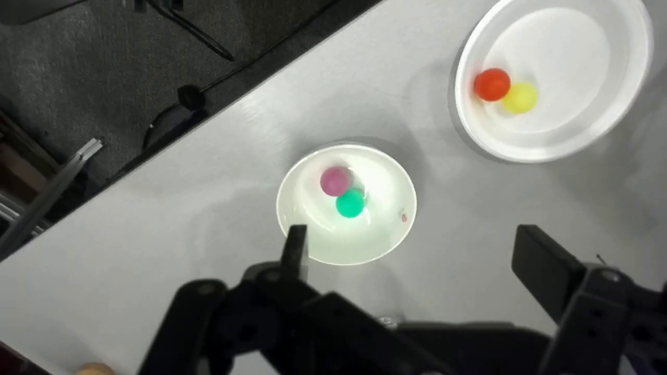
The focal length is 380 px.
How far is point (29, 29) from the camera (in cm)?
121.7
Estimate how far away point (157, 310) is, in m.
0.670
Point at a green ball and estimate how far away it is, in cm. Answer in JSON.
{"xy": [349, 203], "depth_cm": 52.2}
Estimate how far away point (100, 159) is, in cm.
144.0
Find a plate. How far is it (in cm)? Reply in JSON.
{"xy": [553, 149], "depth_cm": 51.1}
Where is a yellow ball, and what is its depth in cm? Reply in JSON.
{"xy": [519, 98], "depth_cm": 46.8}
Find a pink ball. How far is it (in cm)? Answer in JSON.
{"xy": [335, 180], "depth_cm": 50.9}
